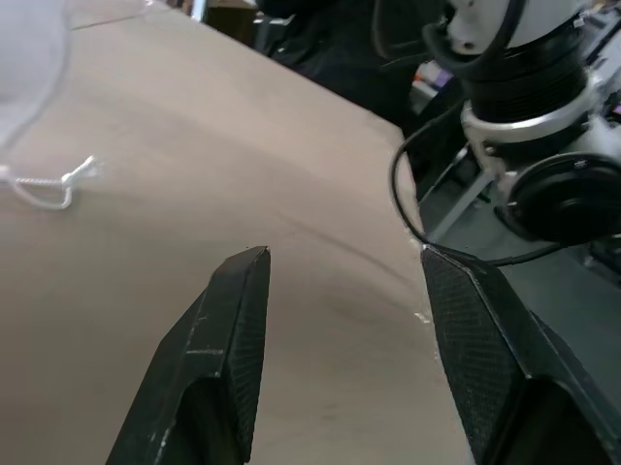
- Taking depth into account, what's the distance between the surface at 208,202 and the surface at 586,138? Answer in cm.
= 22.1
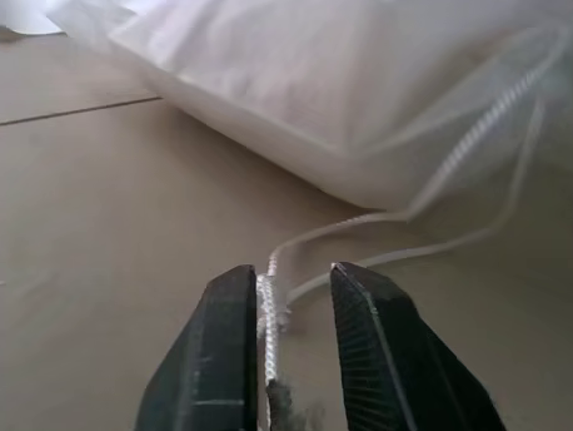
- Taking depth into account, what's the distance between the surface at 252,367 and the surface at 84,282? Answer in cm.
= 11.4
